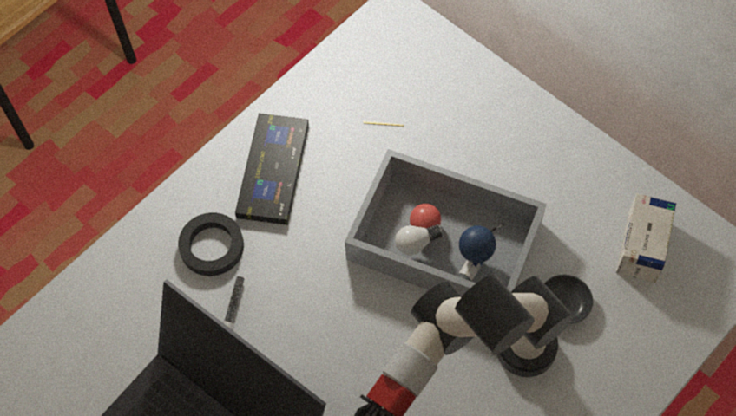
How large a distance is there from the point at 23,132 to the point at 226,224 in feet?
4.040

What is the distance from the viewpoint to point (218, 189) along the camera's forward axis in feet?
6.885

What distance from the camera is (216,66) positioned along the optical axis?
10.614 feet

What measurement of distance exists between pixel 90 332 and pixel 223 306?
0.234 meters

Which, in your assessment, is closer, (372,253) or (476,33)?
(372,253)

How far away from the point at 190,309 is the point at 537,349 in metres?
0.568

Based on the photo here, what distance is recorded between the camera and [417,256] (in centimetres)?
202.4

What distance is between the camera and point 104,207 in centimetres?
303.6

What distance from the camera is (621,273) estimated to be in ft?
6.558

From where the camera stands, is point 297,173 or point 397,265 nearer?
point 397,265

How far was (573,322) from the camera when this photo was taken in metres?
1.939

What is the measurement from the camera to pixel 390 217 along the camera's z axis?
2.061 metres

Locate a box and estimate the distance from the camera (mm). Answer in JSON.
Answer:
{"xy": [272, 169], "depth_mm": 2090}

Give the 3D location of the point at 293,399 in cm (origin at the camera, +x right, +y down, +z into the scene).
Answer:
(-11.4, 29.3, 173.9)

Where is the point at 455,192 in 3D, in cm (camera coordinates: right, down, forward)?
(15.8, -2.8, 206.0)

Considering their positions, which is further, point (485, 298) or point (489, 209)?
point (489, 209)

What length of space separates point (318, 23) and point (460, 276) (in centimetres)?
148.7

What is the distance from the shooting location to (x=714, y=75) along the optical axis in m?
1.962
